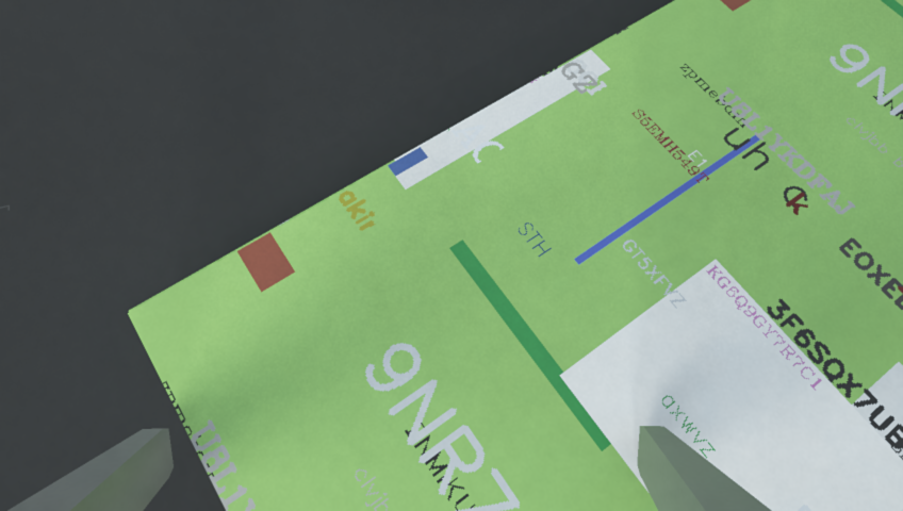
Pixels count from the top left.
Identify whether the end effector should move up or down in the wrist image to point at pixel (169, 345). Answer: Move the hand up.
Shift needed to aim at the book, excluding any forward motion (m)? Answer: It needs 0.036 metres to the right and 0.025 metres up.
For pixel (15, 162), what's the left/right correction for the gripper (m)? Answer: Roughly 0.103 metres to the left for pixel (15, 162).
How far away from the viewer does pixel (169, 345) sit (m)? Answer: Somewhere near 0.106 metres.
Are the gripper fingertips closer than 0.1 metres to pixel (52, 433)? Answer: Yes
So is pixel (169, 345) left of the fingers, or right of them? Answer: left
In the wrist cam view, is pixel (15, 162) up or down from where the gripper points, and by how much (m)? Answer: Looks like 0.050 metres up.
